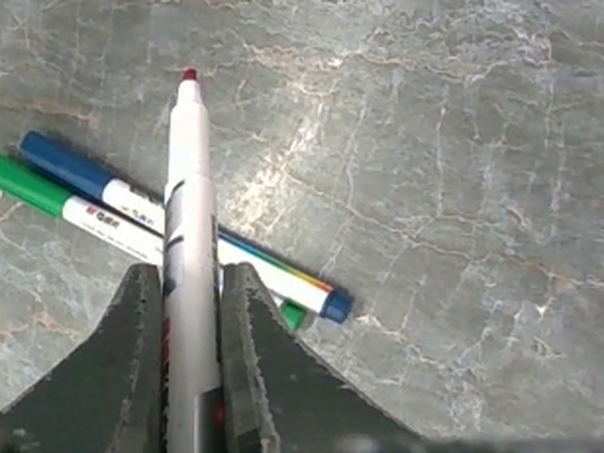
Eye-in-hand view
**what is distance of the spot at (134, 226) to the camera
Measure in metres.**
0.308 metres

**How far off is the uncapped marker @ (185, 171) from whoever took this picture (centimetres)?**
16.2 centimetres

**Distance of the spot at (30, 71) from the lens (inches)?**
13.0 inches

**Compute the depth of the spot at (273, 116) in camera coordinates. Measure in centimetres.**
30.0 centimetres

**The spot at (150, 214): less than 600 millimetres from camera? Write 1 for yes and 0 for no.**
1

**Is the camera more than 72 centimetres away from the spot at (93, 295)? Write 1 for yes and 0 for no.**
0

